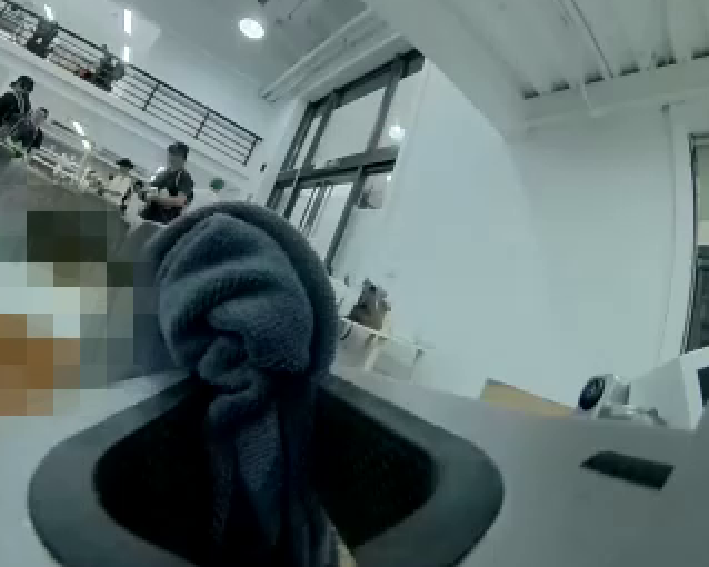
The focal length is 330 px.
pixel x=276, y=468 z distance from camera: 9.5 cm
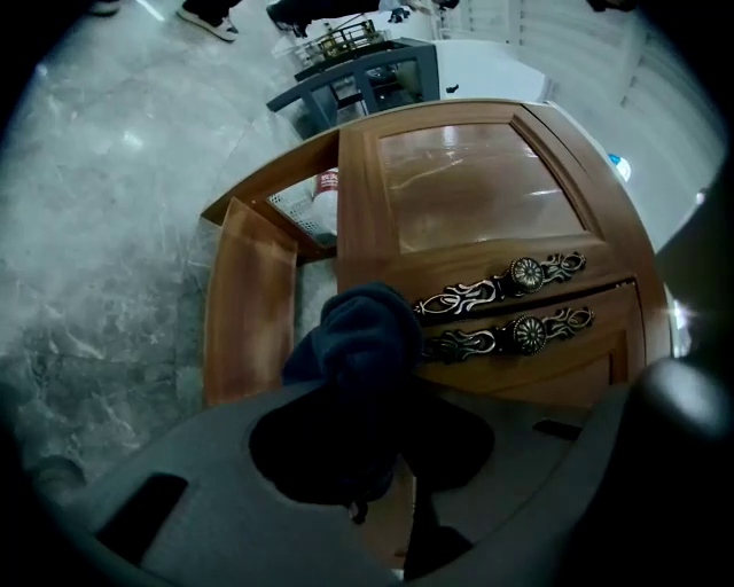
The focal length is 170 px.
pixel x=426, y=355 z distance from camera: 10.6 cm
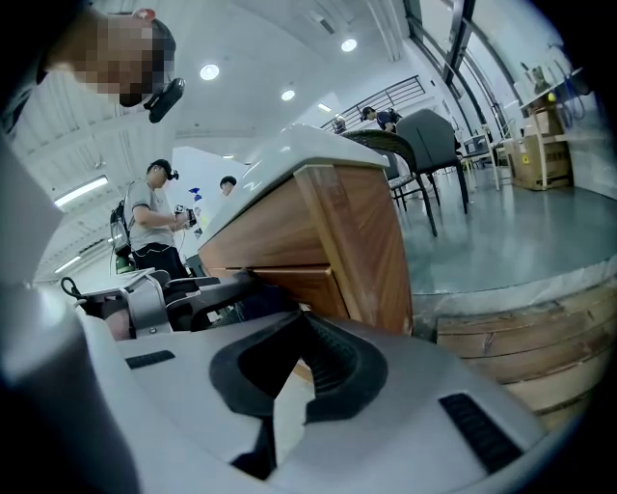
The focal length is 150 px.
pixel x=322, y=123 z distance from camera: 467.0 cm
